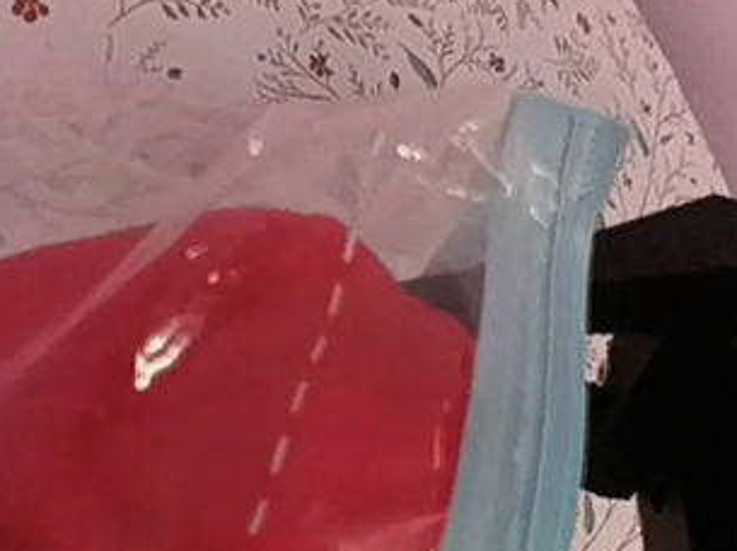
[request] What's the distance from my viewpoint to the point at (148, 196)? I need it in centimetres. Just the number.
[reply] 31.3
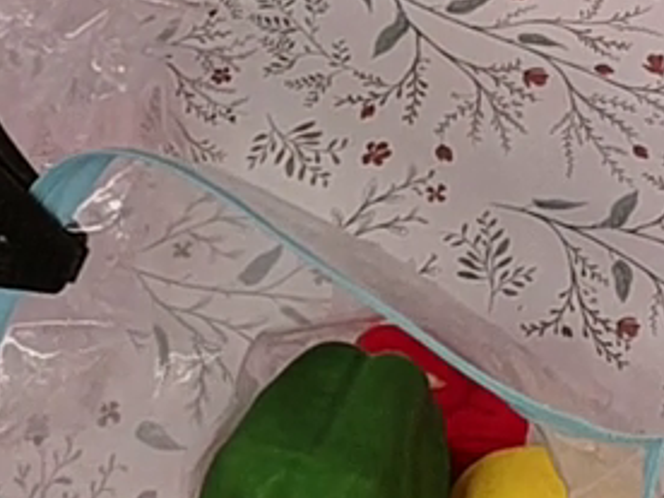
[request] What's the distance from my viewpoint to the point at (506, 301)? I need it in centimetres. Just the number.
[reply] 40.7
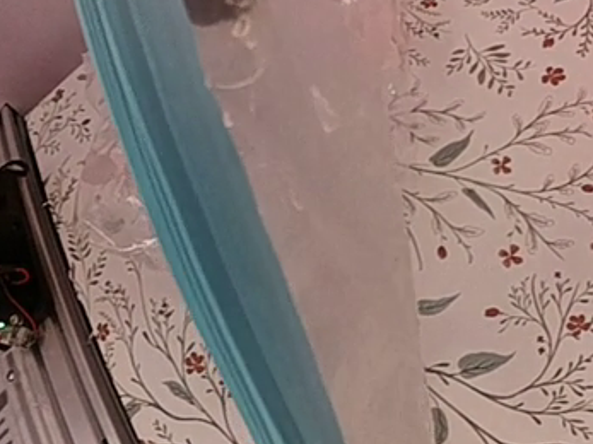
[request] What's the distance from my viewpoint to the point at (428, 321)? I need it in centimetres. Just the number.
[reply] 33.0
